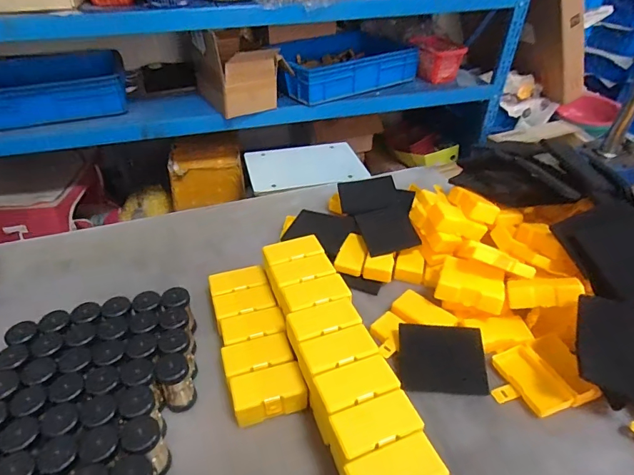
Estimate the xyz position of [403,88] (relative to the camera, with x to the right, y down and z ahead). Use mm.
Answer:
(310, -536, 1501)

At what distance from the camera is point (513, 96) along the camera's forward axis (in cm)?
154.8

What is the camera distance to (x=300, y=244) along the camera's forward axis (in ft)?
1.917

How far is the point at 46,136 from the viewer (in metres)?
1.233

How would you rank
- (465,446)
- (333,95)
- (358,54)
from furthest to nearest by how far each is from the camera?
(358,54), (333,95), (465,446)

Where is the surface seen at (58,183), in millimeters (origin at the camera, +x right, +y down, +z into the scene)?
(-864, -180, 1351)

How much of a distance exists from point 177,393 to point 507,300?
1.347ft

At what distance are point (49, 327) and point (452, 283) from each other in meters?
0.499

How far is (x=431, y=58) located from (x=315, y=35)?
1.443 ft

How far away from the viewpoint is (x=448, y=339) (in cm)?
52.3

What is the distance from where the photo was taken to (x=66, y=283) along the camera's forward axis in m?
0.606

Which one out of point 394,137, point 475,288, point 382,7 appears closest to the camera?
point 475,288

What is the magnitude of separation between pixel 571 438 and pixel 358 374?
0.243 m

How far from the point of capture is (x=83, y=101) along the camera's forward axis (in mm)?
1217

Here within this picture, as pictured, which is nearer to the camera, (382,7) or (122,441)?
(122,441)

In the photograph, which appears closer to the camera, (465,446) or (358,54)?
(465,446)

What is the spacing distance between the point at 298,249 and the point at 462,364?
25.3 cm

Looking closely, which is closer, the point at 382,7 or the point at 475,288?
the point at 475,288

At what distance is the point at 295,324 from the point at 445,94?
1294mm

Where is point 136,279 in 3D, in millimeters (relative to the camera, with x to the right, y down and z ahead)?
(-265, 61, 597)

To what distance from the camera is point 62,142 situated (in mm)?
1254

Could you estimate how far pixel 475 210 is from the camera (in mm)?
605

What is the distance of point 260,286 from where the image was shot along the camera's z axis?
1.886 feet
